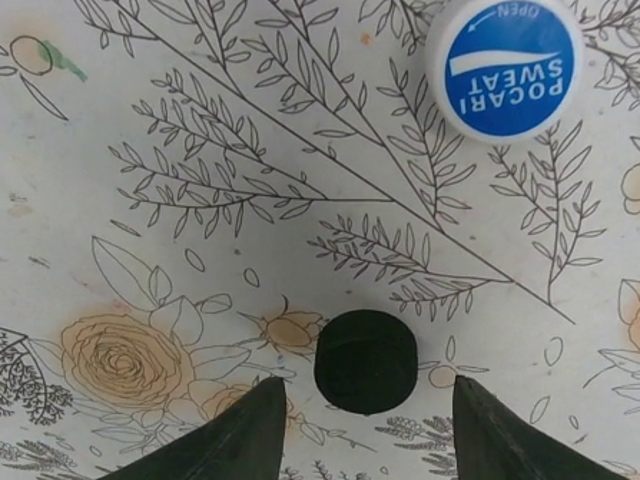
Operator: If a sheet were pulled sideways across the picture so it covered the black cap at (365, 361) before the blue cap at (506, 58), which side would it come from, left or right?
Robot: Left
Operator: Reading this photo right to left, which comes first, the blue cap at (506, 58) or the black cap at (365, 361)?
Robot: The blue cap
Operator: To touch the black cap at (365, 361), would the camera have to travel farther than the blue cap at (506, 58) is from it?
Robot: Yes
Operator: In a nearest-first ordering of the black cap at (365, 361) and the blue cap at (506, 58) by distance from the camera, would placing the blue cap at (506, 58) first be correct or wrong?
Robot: Correct
